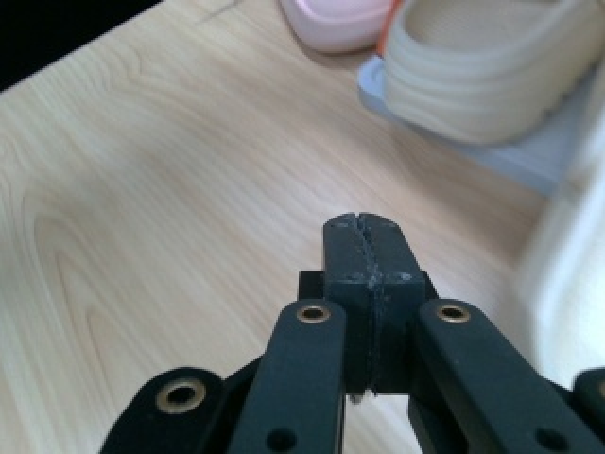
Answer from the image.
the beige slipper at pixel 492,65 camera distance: 16.8 cm
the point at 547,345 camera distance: 15.7 cm
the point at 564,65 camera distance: 17.6 cm
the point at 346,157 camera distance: 23.6 cm
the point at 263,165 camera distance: 24.7 cm
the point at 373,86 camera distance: 25.0 cm
